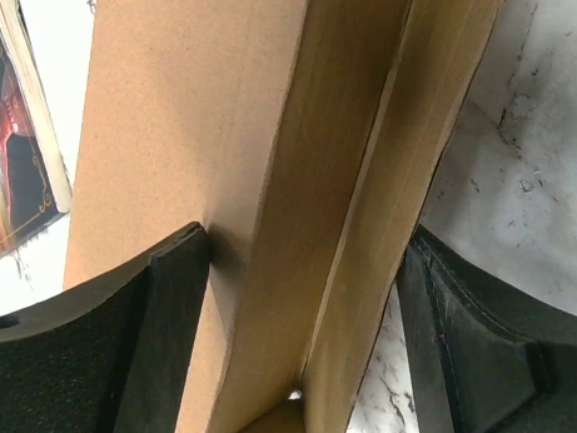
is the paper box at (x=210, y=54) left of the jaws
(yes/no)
Yes.
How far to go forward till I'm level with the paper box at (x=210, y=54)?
Around 1.2 inches.
